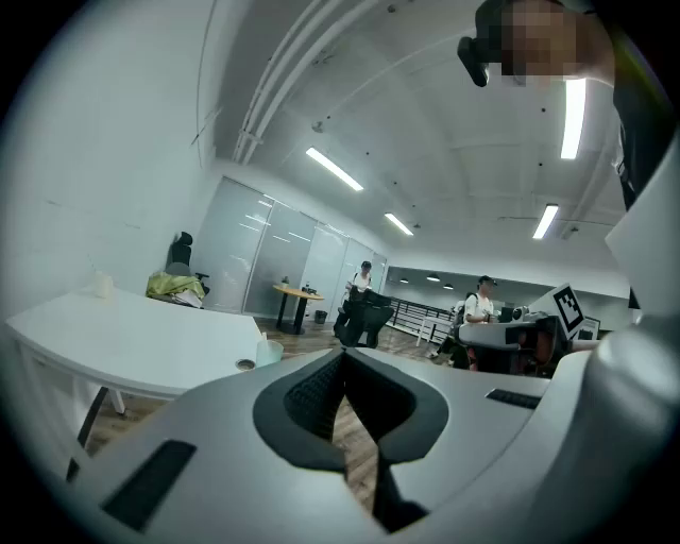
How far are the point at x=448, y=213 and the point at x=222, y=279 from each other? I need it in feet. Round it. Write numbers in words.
Eighteen feet.
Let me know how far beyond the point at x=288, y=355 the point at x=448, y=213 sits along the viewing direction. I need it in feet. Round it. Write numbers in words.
Six feet.
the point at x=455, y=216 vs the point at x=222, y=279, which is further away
The point at x=455, y=216.
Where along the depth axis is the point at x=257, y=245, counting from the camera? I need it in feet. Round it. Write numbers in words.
Nine feet.
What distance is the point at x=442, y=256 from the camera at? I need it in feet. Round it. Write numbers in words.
Fourteen feet.
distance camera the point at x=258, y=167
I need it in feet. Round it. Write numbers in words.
Eight feet.
